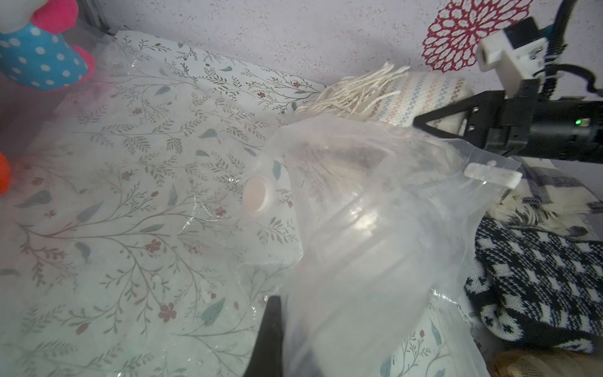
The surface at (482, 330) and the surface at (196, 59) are 64.2 cm apart.
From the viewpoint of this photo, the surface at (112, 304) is 22.8 cm away.
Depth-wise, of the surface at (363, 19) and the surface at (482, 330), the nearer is the surface at (482, 330).
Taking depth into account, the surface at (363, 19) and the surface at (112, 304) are 57.2 cm apart.
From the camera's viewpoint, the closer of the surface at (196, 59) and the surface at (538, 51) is the surface at (538, 51).
